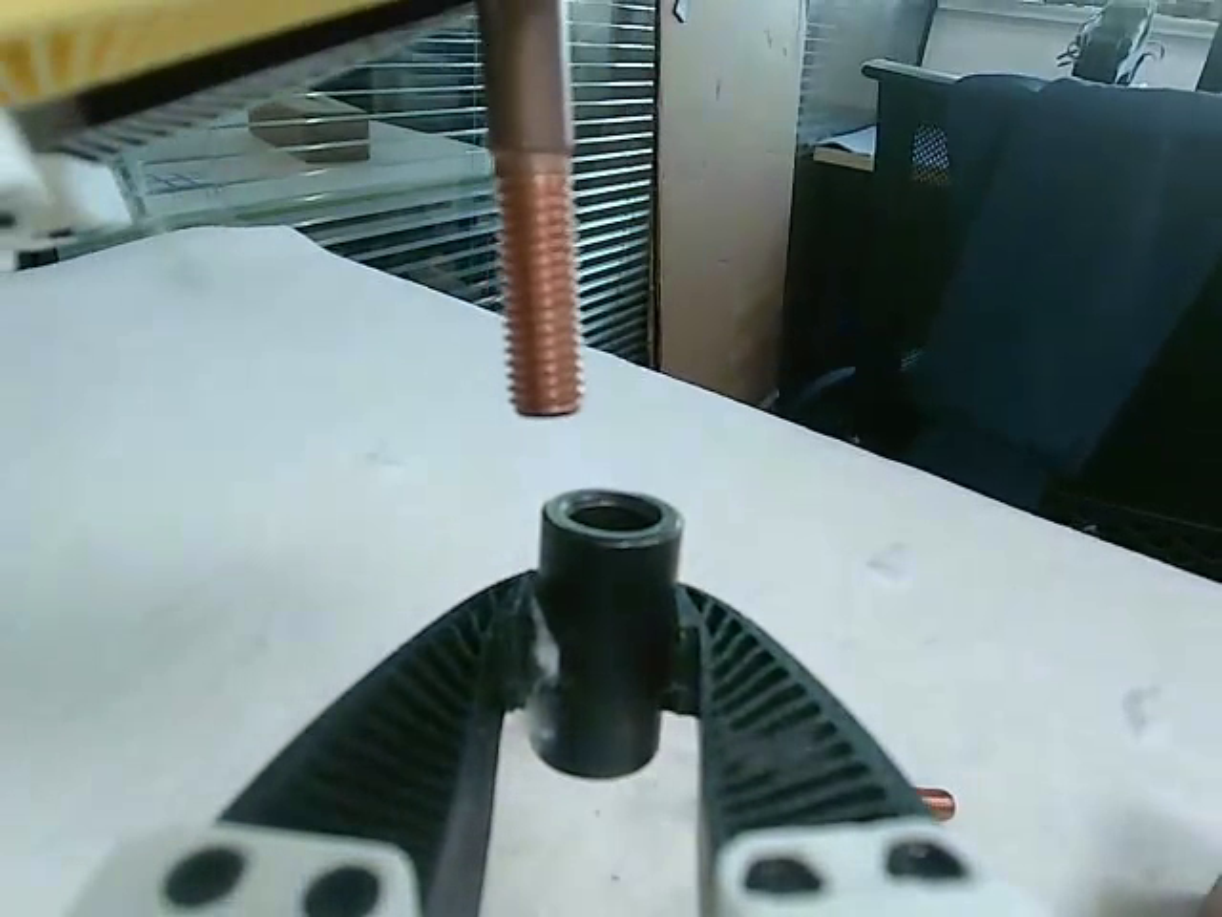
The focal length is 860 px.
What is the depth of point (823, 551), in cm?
38.9
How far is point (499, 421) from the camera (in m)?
0.47
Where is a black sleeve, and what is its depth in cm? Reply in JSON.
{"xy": [608, 619], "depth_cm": 11.5}
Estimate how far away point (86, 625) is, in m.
0.31
